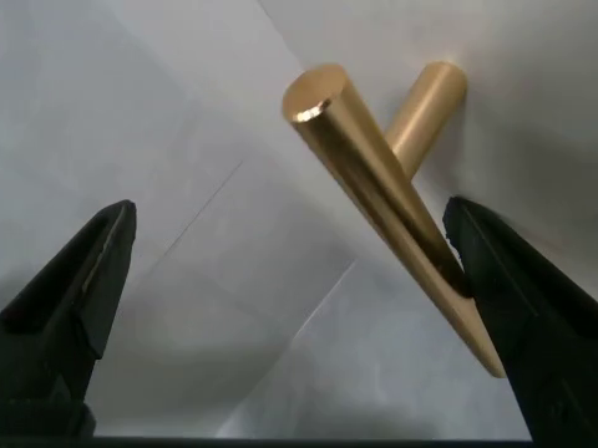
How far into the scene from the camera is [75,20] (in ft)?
1.328

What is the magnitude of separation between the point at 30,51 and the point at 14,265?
0.870 ft

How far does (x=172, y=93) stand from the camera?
496 mm

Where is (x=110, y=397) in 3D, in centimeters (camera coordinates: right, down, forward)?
(-32.7, 30.2, 68.0)

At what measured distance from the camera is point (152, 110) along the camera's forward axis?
49.2cm

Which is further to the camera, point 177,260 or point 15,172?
point 177,260

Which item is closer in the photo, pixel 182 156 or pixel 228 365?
pixel 182 156

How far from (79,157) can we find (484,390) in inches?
26.39

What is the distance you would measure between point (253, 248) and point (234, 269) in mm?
49

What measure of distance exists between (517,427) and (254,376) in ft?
1.557

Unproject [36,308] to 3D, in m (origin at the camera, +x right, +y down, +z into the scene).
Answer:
(-0.054, 0.018, 0.080)

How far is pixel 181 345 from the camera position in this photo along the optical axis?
710mm

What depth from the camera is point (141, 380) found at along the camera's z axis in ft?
2.293

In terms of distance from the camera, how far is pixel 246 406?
2.846 feet

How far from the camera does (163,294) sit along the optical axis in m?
0.639

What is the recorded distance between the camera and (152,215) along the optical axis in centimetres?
56.3

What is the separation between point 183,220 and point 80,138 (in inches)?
7.34

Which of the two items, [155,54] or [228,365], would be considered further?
[228,365]

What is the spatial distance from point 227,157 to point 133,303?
27.0 centimetres

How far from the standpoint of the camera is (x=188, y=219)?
1.967 ft

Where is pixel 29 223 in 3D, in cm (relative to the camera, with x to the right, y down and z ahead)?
(-33.4, -0.1, 47.6)
